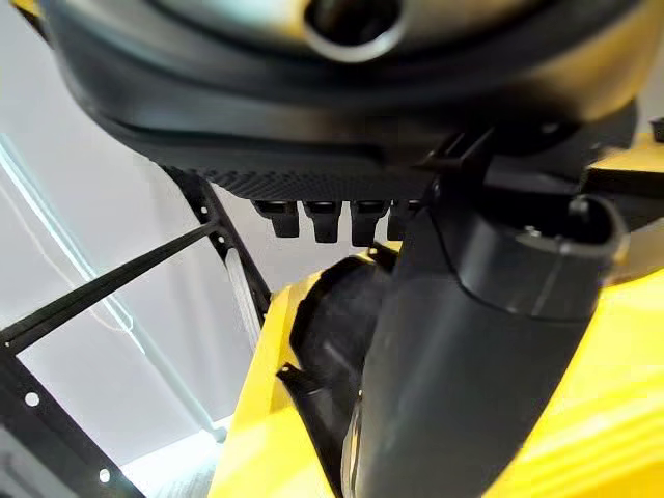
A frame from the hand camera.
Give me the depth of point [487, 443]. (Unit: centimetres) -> 7.5
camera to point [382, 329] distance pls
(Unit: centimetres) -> 8.2
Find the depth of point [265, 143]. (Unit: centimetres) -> 5.8
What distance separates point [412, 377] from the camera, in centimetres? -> 7.2
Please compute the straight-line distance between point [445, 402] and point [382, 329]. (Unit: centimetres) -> 2.2
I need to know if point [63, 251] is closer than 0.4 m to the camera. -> No.
